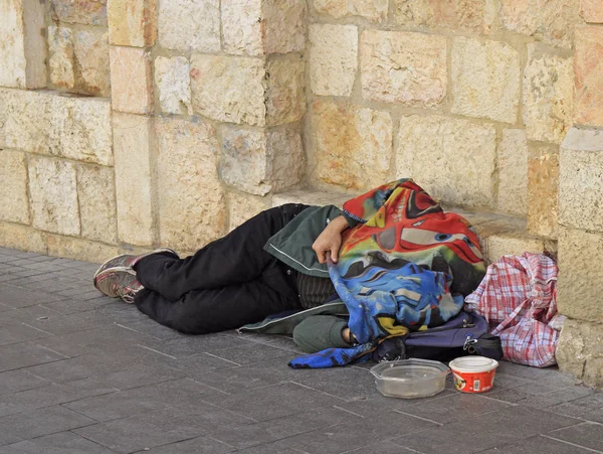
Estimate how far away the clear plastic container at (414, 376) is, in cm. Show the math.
Edges: (369, 371), (449, 371)
Actual span ≈ 30.4 cm
Span in pixels = 449 − 369 = 80 px
Focal length ≈ 1150 px
Distance from the camera = focal length × actual span ÷ span in pixels = 1150 × 30.4 ÷ 80 = 437.0 cm
